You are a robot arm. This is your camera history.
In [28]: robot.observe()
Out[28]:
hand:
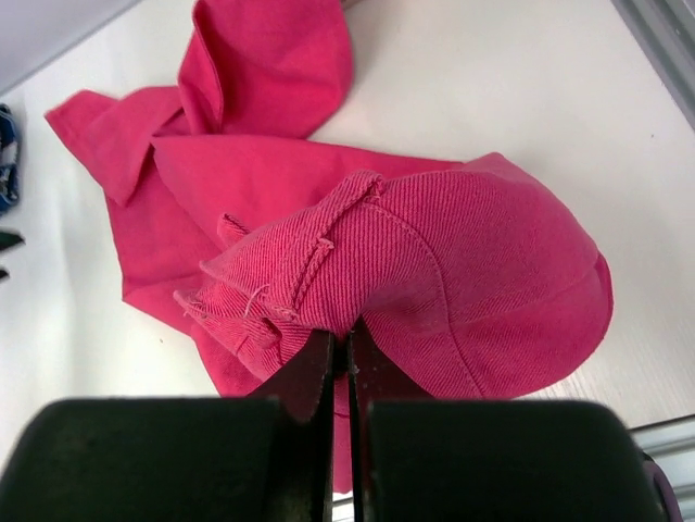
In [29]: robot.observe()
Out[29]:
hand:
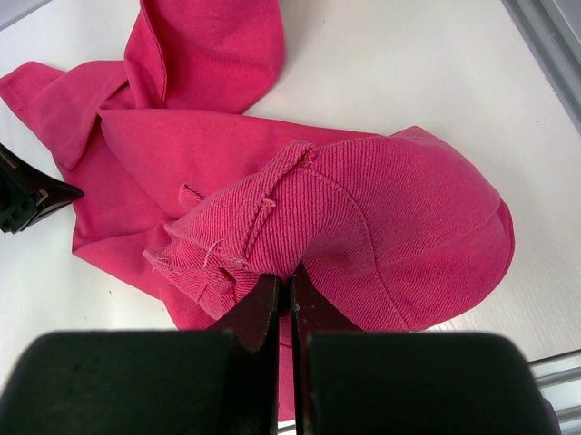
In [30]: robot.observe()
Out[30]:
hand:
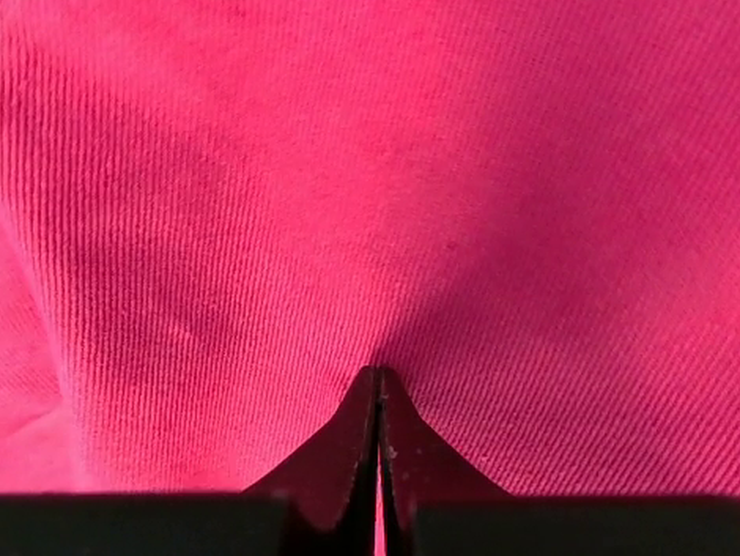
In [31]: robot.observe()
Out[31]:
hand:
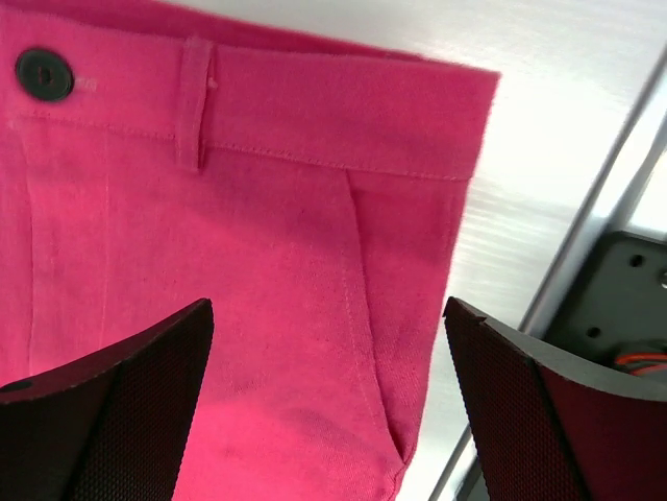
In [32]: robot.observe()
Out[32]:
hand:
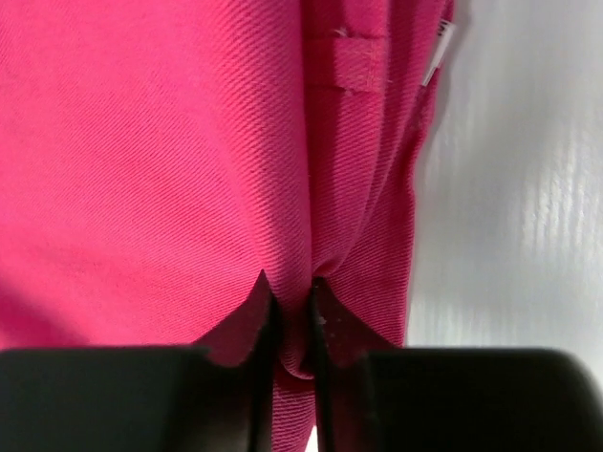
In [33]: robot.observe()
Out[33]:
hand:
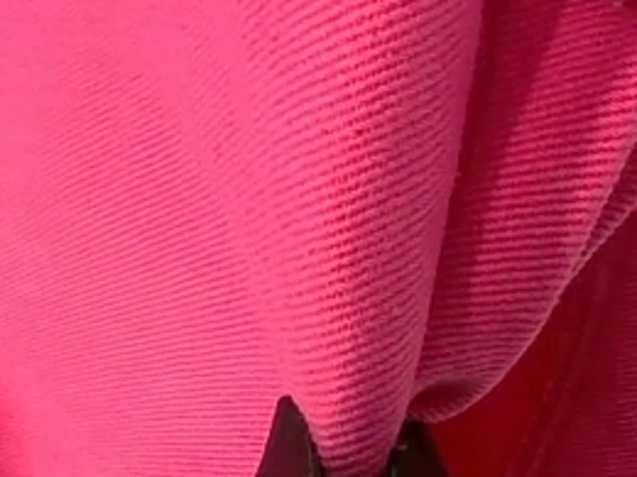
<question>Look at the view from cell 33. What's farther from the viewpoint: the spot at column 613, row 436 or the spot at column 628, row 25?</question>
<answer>The spot at column 613, row 436</answer>
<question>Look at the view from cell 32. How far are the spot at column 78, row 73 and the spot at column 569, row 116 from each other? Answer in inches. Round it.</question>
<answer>7in</answer>
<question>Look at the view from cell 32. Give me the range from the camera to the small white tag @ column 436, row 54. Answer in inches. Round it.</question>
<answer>4in</answer>
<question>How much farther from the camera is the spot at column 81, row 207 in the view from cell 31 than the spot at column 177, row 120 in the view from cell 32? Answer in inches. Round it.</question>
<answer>2in</answer>
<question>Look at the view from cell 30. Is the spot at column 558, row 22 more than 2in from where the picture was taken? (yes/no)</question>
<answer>Yes</answer>
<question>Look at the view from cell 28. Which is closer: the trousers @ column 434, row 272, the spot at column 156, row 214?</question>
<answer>The trousers @ column 434, row 272</answer>
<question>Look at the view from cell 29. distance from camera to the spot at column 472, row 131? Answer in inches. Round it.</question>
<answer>14in</answer>
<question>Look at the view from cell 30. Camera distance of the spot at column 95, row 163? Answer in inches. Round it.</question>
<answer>5in</answer>
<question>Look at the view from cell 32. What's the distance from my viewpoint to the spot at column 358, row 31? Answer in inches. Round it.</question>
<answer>4in</answer>
